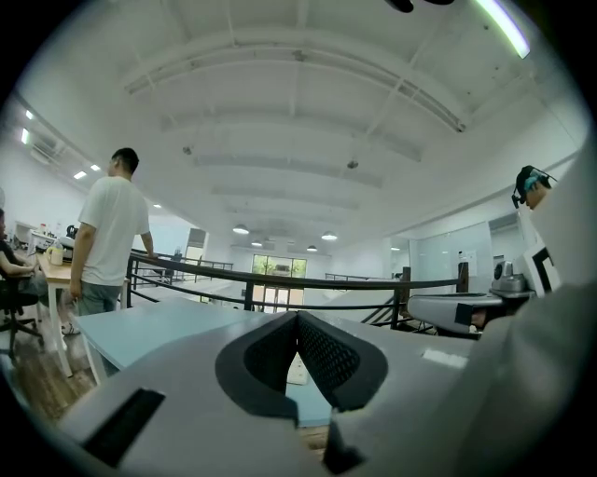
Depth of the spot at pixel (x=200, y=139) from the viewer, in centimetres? 261.2 cm
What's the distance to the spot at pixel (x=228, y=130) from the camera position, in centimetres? 251.4 cm
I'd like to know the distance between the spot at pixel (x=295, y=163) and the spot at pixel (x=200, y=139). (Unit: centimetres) 254.5 cm
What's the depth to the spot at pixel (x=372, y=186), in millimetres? 3827 mm
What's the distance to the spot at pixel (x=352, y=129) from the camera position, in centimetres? 229.7 cm
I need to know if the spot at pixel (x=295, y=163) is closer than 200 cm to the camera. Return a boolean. false
